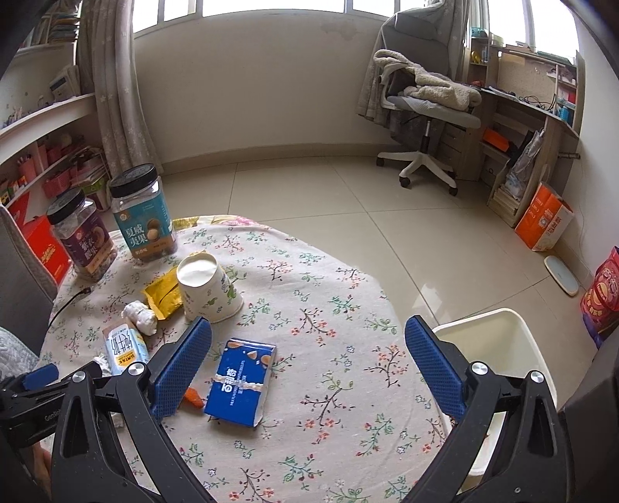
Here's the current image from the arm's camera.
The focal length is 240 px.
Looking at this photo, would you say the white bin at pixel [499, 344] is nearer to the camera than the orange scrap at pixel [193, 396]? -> no
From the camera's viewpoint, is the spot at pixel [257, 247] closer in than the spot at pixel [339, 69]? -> yes
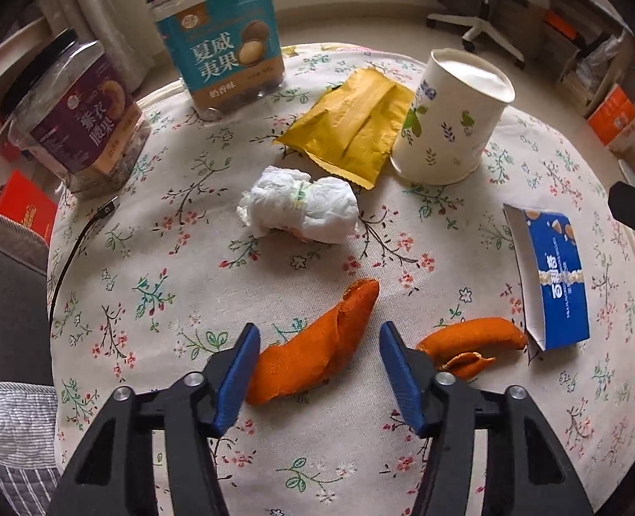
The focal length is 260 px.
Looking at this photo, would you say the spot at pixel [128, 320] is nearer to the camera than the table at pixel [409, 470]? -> no
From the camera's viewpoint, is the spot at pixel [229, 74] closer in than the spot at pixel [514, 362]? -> no
